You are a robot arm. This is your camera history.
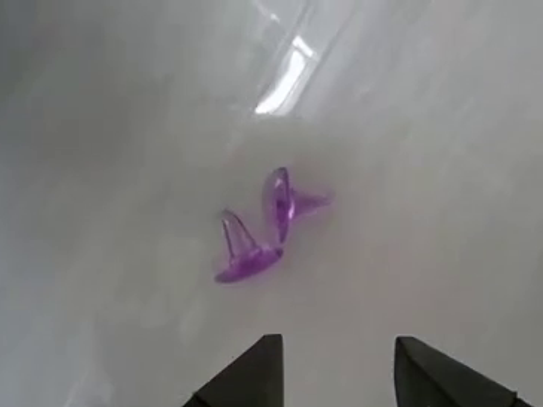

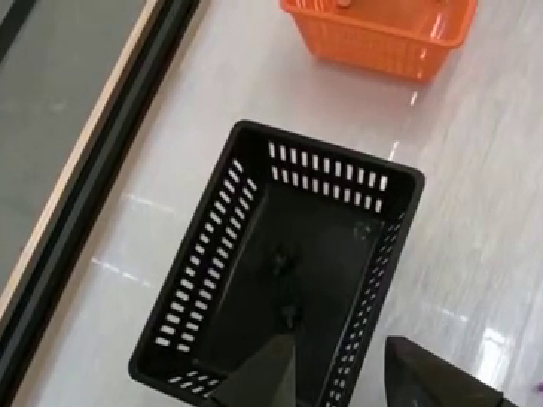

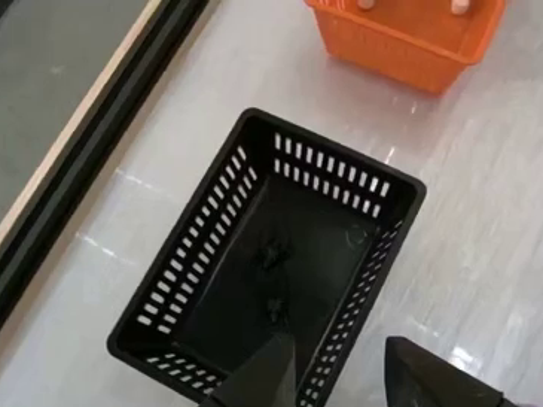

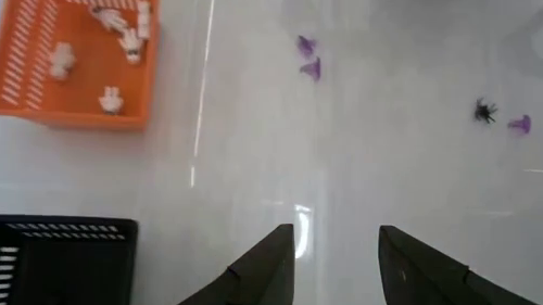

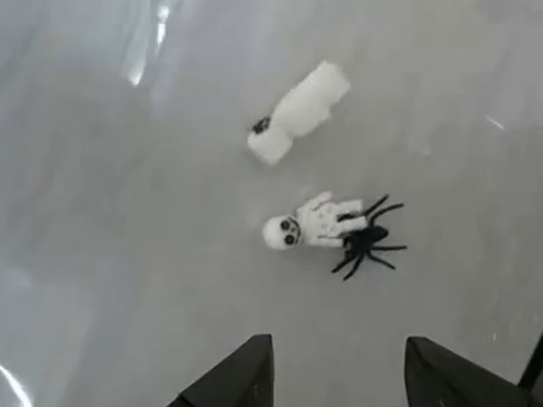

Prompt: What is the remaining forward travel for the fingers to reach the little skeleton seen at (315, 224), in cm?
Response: 6.6

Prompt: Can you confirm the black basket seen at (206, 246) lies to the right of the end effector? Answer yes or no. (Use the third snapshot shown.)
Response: No

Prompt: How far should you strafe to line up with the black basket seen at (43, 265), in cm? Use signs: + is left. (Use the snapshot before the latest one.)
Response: +22.5

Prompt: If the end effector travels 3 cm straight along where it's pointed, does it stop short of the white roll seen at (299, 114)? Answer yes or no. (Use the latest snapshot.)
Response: Yes

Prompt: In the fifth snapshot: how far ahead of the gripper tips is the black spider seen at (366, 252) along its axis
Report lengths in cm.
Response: 7.7

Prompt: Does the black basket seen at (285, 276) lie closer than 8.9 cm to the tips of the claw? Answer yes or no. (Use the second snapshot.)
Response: No

